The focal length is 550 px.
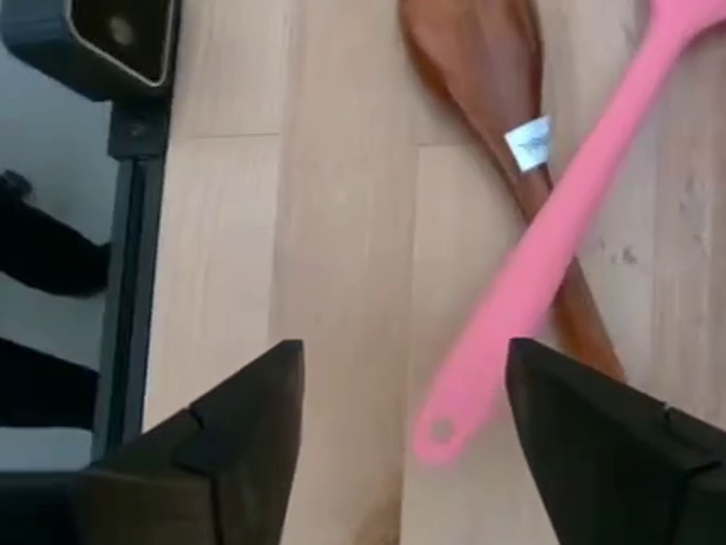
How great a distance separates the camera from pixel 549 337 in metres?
0.159

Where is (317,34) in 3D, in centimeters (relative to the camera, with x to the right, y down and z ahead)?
(-1.6, -8.2, 18.8)

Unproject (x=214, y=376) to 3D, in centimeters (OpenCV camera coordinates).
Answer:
(-5.0, 3.5, 18.3)

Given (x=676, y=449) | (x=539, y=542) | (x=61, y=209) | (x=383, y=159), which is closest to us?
(x=676, y=449)

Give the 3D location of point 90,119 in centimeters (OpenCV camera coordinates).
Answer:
(-62.3, -35.0, 123.1)

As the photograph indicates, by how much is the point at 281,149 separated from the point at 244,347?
68 millimetres

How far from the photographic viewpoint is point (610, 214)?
0.161m

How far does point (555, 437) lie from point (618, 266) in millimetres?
89

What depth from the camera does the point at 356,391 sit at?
0.172m

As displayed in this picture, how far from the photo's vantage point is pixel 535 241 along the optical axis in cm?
14.9

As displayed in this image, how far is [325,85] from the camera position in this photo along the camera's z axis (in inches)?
7.28

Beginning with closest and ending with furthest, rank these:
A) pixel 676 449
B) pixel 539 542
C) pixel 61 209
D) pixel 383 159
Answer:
pixel 676 449 → pixel 539 542 → pixel 383 159 → pixel 61 209

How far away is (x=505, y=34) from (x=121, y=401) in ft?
0.570

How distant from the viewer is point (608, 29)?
16.6 cm

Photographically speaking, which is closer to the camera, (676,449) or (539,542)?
(676,449)

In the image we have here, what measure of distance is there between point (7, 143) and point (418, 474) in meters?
1.451

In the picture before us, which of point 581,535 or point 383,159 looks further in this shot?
point 383,159

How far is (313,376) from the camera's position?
17.5 centimetres

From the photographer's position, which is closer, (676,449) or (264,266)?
(676,449)

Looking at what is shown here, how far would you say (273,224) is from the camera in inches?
7.24

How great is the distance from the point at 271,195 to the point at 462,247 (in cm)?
6.6

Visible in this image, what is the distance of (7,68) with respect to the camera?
1.302 m

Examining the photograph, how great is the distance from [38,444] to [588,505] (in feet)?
4.440
